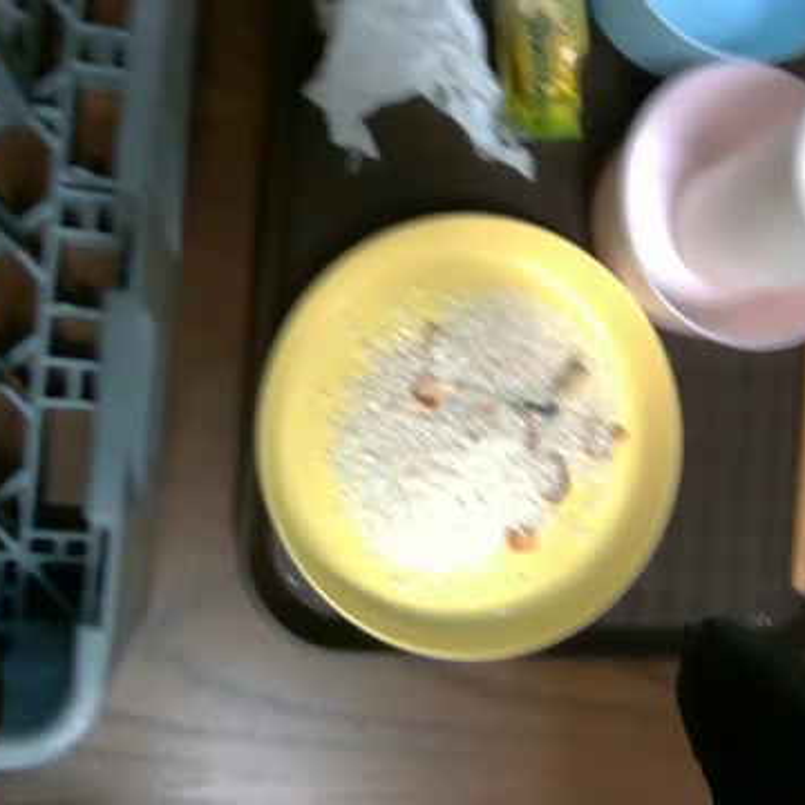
<question>Holding the gripper still, which way must the yellow-green wrapper be shifted, right or left as the camera sees it, to end up at the gripper?</question>
<answer>left</answer>
<question>Sliding the light blue bowl @ (671, 34) straight sideways out of the frame, which way is the shorter trip, right or left?</question>
<answer>right</answer>
<question>Panning which way, left or right, would bring the yellow-green wrapper through the centre of the view before it exits?</question>
<answer>right</answer>
